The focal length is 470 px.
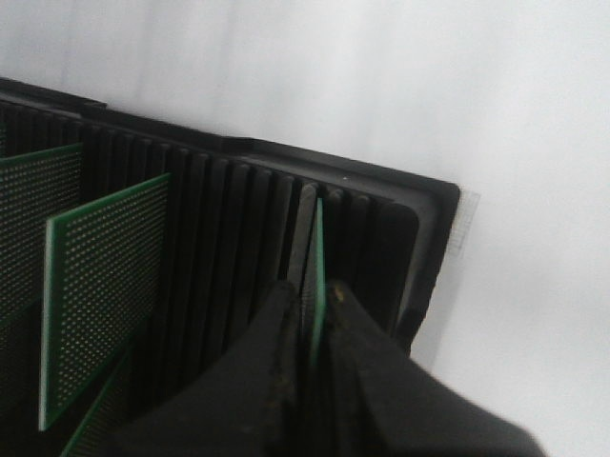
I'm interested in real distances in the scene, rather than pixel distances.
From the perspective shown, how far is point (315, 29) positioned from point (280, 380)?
16.3cm

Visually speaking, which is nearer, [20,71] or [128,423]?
[128,423]

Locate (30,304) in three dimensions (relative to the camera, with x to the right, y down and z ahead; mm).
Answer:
(-105, 36, 180)

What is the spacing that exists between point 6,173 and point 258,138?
96 millimetres

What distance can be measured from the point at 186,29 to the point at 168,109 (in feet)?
0.125

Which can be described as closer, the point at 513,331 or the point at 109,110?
the point at 513,331

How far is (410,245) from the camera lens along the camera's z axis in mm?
150

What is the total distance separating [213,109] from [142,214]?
0.072 metres

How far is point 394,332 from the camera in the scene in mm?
158

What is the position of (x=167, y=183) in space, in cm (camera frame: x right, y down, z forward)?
(-5.4, -1.0, 18.4)

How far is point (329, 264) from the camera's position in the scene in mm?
162

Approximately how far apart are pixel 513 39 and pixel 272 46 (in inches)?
3.80

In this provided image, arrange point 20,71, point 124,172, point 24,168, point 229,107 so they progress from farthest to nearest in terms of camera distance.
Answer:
point 20,71 → point 229,107 → point 124,172 → point 24,168

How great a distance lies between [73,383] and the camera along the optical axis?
0.139m

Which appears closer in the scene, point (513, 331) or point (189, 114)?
point (513, 331)

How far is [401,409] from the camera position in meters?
0.061

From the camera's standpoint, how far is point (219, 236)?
18.0 centimetres

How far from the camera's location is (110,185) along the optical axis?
196mm

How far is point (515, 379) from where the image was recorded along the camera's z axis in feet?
0.569

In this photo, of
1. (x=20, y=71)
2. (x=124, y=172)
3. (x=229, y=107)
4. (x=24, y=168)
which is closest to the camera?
(x=24, y=168)

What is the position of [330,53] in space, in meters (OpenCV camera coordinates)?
(0.010, -0.065, 0.196)

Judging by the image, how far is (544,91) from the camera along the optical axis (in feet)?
0.546

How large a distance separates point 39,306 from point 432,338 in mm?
174
